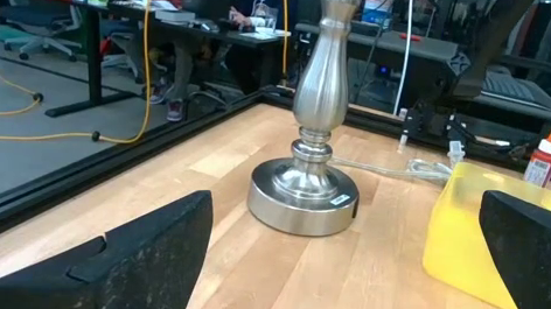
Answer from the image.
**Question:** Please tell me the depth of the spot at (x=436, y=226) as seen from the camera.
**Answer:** Approx. 13.8 inches

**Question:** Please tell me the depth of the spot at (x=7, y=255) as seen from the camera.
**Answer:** Approx. 13.3 inches

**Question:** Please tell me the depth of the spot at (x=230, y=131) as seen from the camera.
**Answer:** Approx. 26.4 inches

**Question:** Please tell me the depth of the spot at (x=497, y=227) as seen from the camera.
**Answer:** Approx. 3.7 inches

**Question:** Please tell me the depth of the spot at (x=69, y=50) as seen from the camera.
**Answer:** Approx. 146.6 inches

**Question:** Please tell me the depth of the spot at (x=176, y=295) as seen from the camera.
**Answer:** Approx. 3.5 inches

